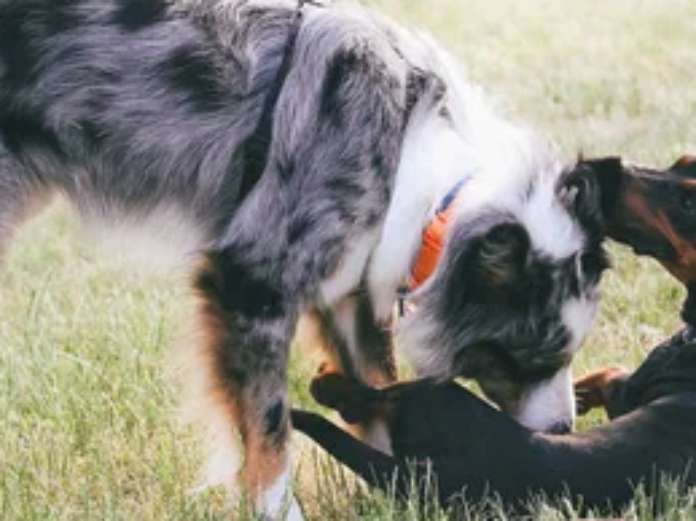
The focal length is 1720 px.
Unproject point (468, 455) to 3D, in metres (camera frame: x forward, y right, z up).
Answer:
(4.12, 0.29, -0.47)

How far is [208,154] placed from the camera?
4.45m

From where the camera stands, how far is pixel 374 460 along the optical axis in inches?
163

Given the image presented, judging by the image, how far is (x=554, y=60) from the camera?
912cm

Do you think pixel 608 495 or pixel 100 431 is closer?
pixel 608 495

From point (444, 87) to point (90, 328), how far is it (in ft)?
5.54

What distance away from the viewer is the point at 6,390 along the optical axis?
517 centimetres

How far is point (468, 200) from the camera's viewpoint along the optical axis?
4.38 meters

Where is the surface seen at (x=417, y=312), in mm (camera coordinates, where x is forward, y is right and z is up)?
(4452, 181, -136)

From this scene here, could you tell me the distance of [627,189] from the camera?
4.56m

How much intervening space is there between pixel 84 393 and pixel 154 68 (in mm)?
1165

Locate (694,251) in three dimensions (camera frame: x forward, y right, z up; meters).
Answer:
(4.49, 0.90, 0.02)

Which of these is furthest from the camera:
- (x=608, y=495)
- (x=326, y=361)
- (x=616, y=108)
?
(x=616, y=108)

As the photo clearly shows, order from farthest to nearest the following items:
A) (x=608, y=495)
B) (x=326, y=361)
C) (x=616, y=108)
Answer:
(x=616, y=108), (x=326, y=361), (x=608, y=495)

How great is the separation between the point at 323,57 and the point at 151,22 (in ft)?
1.51

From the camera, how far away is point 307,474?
464cm

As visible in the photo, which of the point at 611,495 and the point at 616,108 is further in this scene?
the point at 616,108

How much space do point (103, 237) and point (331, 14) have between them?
0.86 metres

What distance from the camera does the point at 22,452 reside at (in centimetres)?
476

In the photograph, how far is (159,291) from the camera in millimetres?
6015

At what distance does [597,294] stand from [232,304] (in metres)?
0.98

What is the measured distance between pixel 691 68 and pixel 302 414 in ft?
16.3

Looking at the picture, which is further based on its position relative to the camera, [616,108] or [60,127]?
[616,108]
